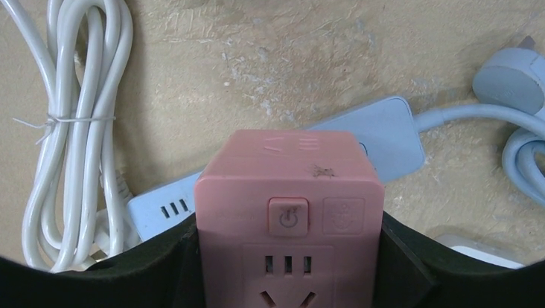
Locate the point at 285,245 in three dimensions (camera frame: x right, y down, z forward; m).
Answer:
(0.004, 0.028, 0.100)

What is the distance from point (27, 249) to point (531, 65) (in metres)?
0.30

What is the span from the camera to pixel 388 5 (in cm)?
17.9

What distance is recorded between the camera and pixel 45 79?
0.19 m

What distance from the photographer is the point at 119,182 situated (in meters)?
0.21

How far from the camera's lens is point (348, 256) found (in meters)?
0.10

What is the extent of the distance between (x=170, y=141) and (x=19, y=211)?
126 millimetres

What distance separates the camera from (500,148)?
0.616 feet

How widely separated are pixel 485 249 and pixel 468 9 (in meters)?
0.15

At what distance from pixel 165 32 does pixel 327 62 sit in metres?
0.10

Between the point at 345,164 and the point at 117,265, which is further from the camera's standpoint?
the point at 345,164

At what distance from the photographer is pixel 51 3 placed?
18.2 centimetres

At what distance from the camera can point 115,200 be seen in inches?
7.55

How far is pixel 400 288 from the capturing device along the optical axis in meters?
0.09

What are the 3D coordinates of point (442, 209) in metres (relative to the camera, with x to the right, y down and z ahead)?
(0.110, 0.036, 0.201)

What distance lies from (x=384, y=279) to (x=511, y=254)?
16.1 centimetres

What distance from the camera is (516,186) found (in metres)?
0.19

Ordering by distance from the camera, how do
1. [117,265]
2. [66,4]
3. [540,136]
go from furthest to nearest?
[66,4] > [540,136] > [117,265]

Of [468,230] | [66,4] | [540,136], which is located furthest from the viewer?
[468,230]

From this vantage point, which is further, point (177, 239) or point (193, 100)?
point (193, 100)

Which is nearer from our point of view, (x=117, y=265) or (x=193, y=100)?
(x=117, y=265)

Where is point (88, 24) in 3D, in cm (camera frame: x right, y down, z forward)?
(-10.7, -7.5, 19.5)

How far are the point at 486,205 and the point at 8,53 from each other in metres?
0.32
